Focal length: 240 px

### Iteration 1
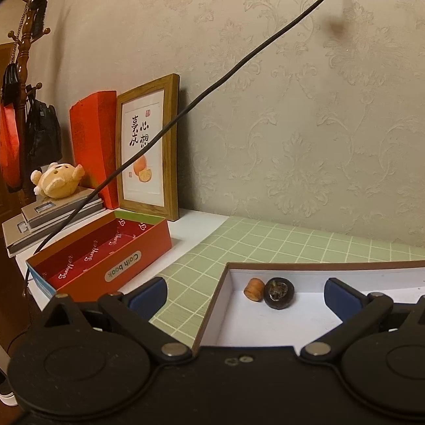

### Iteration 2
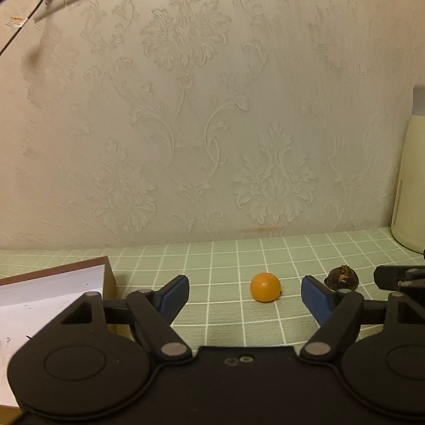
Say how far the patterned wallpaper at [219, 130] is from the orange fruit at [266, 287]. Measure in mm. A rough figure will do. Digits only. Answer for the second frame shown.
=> 238
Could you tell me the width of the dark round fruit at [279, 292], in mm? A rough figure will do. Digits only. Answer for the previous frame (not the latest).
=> 37
